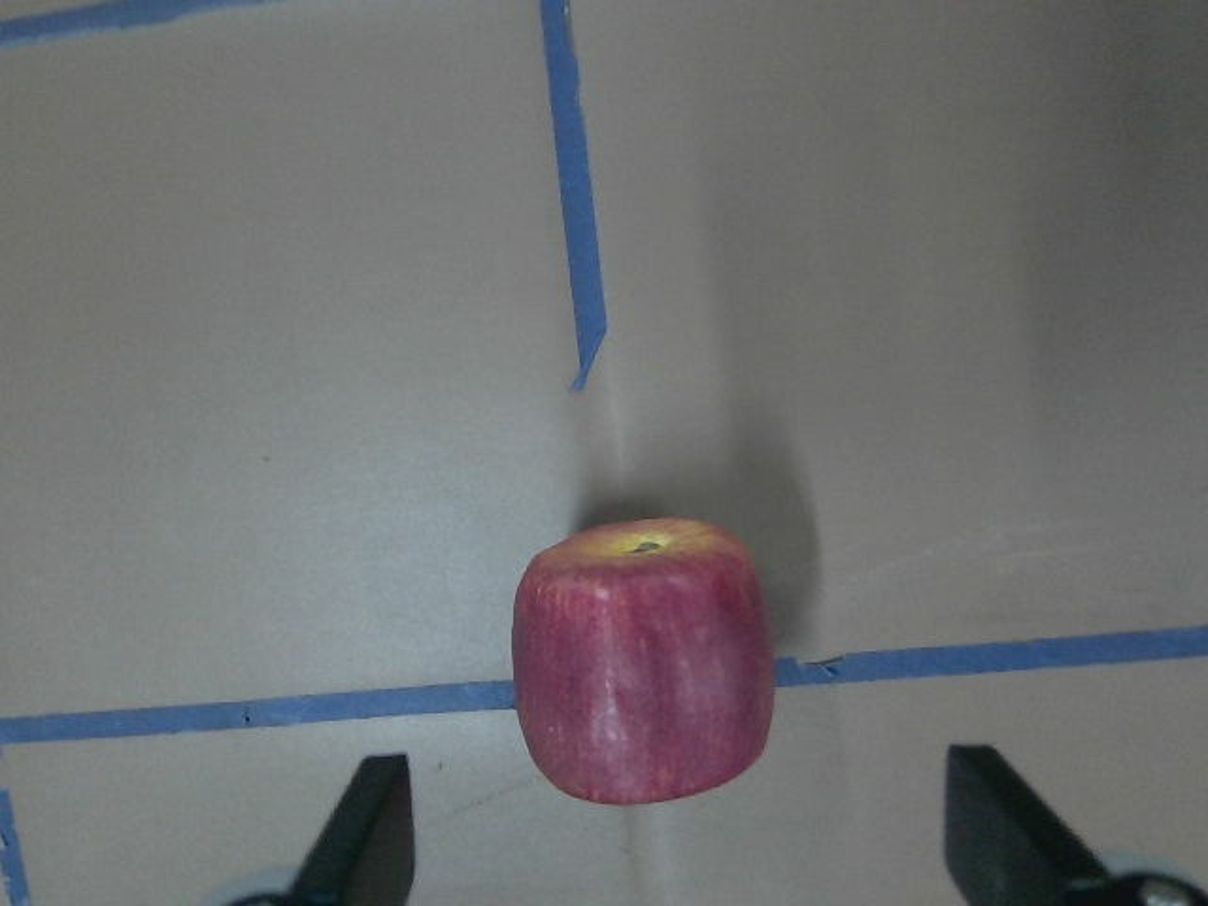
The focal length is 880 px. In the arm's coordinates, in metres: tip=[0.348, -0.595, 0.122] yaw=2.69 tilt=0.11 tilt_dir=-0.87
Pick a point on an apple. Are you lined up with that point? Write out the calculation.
Apple: at (644, 671)
Going straight down, the gripper lands at: (680, 655)
Offset right in the image ≈ -0.009 m
Offset up in the image ≈ -0.003 m
Image right, in the arm's axes = (cos(yaw), sin(yaw)) = (cos(2.69), sin(2.69)) = (-0.900, 0.436)
Image up, in the arm's axes = (-sin(yaw), cos(yaw)) = (-0.436, -0.900)
Move = offset right · image right + offset up · image up = -0.009 · (-0.900, 0.436) + (-0.003) · (-0.436, -0.900) = (0.009, -0.001) m
Target = tip + move = (0.348, -0.595) + (0.009, -0.001) = (0.357, -0.596) m
Distance to move = √(0.009² + (-0.001)²) = 0.009 m
Lined up (within 0.02 m)? 0.009 < 0.02, so yes
